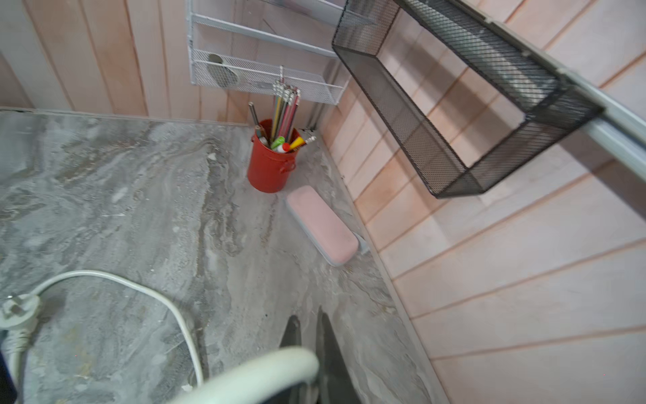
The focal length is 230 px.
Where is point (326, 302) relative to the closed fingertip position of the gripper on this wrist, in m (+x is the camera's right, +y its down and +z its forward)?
(0.028, 0.122, 0.310)

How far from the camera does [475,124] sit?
1.157 feet

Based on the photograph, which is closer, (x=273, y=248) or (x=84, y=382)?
(x=84, y=382)

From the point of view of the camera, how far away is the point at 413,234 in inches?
18.20

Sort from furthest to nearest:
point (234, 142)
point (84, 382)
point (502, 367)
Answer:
point (234, 142) > point (502, 367) > point (84, 382)

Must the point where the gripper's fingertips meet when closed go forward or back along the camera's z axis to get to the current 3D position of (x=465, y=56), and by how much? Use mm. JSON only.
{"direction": "forward", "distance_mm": 145}

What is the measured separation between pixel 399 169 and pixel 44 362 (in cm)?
59.2

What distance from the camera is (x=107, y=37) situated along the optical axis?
416 mm

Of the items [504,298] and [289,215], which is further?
[289,215]

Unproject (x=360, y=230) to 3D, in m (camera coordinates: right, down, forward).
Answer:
(0.117, 0.068, 0.529)

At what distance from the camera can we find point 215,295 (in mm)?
354

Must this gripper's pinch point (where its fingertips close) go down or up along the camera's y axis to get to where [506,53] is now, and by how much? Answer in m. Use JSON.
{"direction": "up", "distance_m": 0.179}

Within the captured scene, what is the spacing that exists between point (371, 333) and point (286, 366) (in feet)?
1.336

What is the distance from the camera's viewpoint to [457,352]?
398 millimetres

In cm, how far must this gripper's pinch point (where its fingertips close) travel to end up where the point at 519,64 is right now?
27.2

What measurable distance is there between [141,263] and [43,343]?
11.9cm

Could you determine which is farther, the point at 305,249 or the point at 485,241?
the point at 305,249

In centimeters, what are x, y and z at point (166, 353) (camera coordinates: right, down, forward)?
(-18.9, 19.0, 29.6)

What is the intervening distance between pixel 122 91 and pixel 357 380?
2.291 feet

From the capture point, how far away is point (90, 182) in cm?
38.5

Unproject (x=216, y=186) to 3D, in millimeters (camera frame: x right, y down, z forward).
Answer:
(-192, -24, 465)

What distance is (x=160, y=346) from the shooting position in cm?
29.8

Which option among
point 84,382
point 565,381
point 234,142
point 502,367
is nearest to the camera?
point 84,382

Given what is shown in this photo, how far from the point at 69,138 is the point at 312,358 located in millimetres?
586

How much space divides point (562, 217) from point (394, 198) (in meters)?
0.252

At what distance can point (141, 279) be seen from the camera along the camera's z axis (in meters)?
0.333

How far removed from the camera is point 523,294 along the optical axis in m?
0.316
